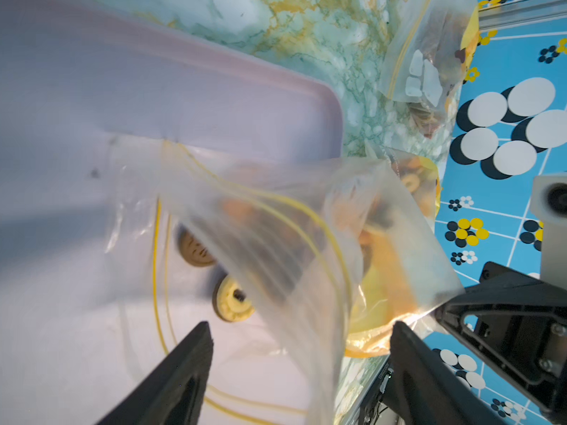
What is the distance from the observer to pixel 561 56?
0.464m

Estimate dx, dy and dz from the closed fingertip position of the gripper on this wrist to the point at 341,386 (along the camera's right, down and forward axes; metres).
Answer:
(0.088, 0.212, 0.290)

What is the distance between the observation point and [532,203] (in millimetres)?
164

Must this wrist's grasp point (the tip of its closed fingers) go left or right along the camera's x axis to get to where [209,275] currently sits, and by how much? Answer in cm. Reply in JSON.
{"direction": "left", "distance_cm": 5.3}

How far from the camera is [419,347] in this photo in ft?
0.255

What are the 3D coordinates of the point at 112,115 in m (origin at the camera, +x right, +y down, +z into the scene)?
(-0.073, -0.039, 0.104)

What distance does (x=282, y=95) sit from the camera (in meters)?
0.167

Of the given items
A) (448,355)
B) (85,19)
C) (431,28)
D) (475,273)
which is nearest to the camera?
(85,19)

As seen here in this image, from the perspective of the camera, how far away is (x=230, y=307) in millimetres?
160

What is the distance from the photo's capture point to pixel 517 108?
53.0cm

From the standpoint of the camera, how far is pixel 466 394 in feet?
0.203

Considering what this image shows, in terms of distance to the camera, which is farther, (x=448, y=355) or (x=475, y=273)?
(x=448, y=355)

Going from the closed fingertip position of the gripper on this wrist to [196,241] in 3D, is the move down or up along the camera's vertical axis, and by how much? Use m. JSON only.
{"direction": "up", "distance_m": 0.030}

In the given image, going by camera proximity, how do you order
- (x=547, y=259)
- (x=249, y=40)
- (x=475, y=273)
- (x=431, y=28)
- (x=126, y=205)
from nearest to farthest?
(x=126, y=205) → (x=249, y=40) → (x=547, y=259) → (x=431, y=28) → (x=475, y=273)

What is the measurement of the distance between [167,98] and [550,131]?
77.7 cm

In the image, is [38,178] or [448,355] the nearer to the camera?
[38,178]

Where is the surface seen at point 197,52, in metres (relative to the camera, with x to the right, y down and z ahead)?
(-0.043, -0.076, 0.119)

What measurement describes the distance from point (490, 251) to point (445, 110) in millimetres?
513

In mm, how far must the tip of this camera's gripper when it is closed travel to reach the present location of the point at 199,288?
83

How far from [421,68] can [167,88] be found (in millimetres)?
304

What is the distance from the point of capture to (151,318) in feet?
0.455

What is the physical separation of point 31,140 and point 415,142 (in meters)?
0.452

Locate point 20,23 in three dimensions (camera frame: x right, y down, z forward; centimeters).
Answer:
(-8.8, -5.9, 8.2)

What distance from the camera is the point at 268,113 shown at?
16.2 centimetres

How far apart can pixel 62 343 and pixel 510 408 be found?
40.70 inches

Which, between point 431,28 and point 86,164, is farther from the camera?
point 431,28

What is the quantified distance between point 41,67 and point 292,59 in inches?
5.24
